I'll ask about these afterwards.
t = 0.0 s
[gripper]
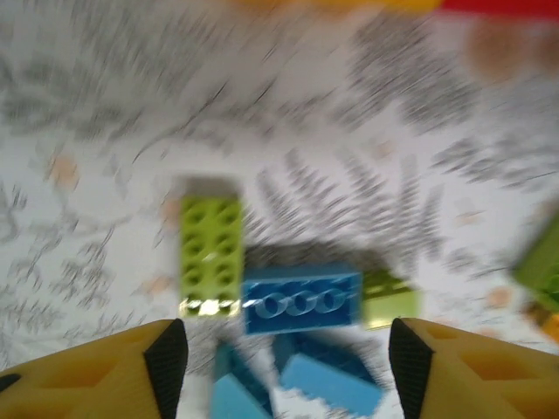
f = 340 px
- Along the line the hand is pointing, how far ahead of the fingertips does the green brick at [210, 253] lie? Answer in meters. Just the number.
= 0.077
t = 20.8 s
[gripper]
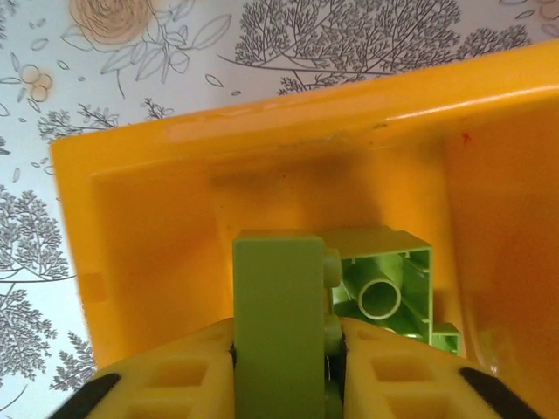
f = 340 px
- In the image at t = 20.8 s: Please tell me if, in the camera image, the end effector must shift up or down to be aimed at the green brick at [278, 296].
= up
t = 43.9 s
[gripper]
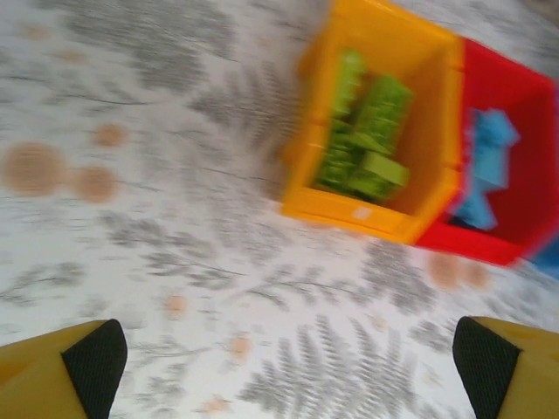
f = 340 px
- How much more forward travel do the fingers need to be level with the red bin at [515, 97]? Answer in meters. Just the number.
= 0.285
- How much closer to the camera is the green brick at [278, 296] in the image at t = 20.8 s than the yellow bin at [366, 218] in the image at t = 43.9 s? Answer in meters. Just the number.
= 0.201
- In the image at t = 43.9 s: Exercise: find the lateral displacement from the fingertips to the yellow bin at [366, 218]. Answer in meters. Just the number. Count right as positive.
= 0.065
